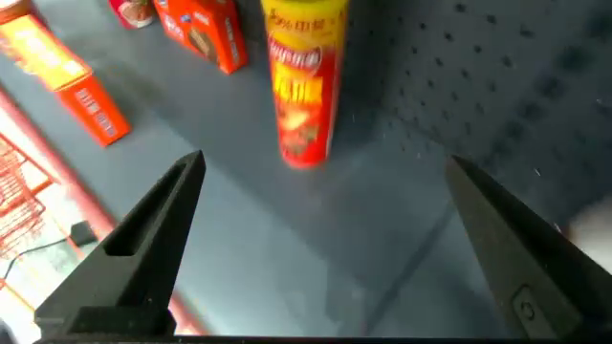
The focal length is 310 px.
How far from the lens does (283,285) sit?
326mm

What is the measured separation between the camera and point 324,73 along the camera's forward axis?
0.291 m

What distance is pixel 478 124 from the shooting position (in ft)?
1.069

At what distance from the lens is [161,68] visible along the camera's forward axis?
51.6 cm

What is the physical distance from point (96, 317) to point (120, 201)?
372mm

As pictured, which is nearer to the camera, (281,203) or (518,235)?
(518,235)

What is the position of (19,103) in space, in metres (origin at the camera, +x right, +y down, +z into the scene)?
(-0.452, -0.107, 0.495)

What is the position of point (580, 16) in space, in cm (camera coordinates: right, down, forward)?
(19.5, -10.9, 22.0)

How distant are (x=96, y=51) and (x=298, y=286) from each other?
518mm

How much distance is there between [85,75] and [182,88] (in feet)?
0.516

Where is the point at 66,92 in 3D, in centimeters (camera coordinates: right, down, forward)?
(-26.4, -8.7, 34.5)

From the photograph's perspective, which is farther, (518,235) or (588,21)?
(588,21)

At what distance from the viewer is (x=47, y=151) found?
0.433 metres

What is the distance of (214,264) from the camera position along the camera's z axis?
339 mm

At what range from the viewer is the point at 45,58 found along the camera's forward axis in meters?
0.363

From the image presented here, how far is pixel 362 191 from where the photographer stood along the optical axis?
0.392 meters

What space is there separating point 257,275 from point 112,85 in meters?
0.385

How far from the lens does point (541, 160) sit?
1.011 ft

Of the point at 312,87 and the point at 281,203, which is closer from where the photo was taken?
the point at 312,87

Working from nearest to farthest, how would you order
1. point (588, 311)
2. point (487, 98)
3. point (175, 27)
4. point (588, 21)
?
point (588, 311)
point (588, 21)
point (487, 98)
point (175, 27)

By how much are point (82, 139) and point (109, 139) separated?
6.2 centimetres

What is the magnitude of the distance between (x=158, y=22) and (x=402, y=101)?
0.476 metres

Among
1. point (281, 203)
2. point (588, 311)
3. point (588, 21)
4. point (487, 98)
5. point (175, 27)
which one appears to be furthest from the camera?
point (175, 27)
